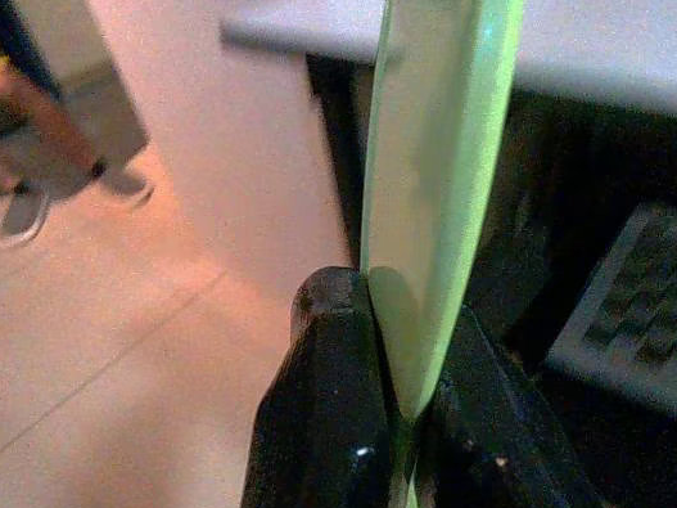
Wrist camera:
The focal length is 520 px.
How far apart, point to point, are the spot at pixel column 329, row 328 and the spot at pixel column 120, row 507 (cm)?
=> about 95.1cm
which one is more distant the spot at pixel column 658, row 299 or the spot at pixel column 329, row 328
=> the spot at pixel column 658, row 299
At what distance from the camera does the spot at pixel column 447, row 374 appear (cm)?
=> about 6.3cm
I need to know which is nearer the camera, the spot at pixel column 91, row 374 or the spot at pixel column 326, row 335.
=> the spot at pixel column 326, row 335
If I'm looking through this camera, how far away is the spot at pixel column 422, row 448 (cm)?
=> about 6.6cm
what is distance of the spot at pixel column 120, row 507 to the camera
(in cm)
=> about 85.0cm
